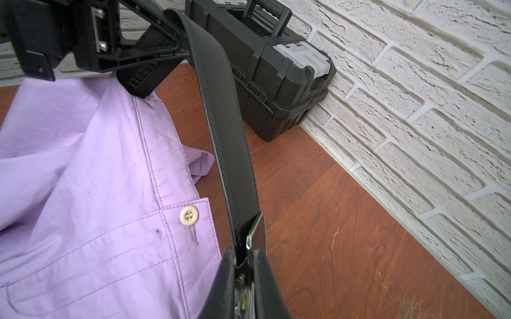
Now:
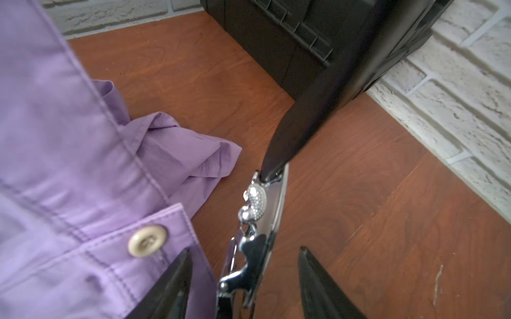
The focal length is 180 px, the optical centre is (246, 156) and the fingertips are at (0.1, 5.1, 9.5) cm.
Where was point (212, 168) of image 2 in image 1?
[195, 169]
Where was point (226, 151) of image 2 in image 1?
[205, 158]
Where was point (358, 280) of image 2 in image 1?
[286, 236]
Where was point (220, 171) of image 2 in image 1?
[200, 171]
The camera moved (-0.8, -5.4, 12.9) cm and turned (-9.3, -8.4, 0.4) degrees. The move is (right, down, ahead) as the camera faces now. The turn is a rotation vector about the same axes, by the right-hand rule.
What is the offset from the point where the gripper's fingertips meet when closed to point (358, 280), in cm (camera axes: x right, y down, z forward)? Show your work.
Same point in image 1: (286, 236)
Lens distortion: small
Without the rotation = (286, 236) rotated by (9.3, 8.4, -0.4) degrees = (312, 205)
Disparity in y = 205 - 280 = -75 px
Pixels from centre = 205 - 156 = 49 px
Depth = (focal length × move down - pixels from centre × move ahead) / disparity = (180 × (-5.4) - 49 × 12.9) / (-75) = (-972 - 632.1) / (-75) = -1604.1 / (-75) = 21.4 cm
Right of the camera ≈ 13.5 cm
Down from the camera ≈ 13.9 cm
From the fingertips = (right, down, depth) - fingertips = (13.5, 13.9, 21.4) - (0.1, 5.1, 9.5) = (13.4, 8.8, 11.9) cm
Is that point where the fingertips would close? no
